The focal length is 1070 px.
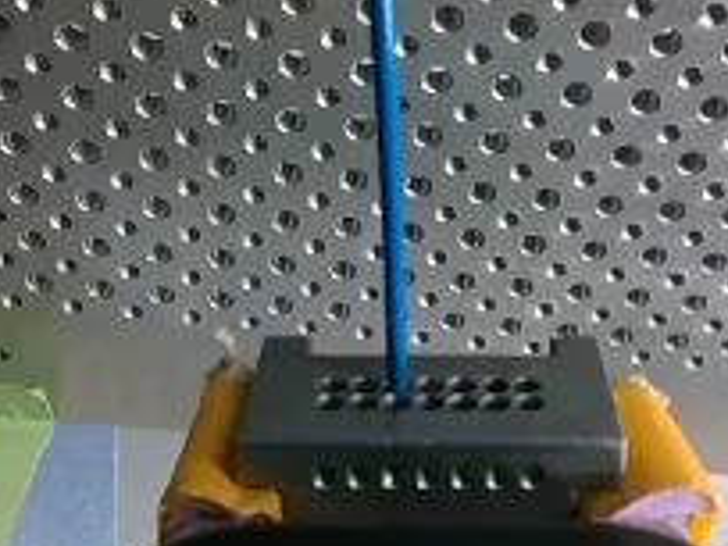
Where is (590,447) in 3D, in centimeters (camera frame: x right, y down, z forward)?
(2.4, 1.9, 11.5)

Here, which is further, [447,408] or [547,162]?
[547,162]

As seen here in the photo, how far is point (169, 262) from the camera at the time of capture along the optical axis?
0.360 metres

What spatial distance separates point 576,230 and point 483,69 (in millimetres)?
71

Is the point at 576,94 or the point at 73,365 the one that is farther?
the point at 73,365

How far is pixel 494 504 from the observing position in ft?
0.388

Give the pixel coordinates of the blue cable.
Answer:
(380, 101)

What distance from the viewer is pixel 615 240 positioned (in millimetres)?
344

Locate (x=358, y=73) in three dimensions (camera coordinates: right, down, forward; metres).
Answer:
(-0.001, -0.057, 0.305)

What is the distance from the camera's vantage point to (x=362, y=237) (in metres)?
0.348

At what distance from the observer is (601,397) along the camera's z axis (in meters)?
0.120

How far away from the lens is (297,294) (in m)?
0.369

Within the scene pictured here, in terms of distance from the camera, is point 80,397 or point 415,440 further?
point 80,397

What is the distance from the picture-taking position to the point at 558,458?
0.115m

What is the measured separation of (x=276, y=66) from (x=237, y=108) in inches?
0.77

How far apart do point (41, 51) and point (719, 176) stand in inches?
7.94

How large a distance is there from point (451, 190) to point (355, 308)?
0.063 metres

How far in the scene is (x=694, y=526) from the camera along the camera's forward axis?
120mm

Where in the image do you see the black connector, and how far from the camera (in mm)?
[433,415], 119 mm
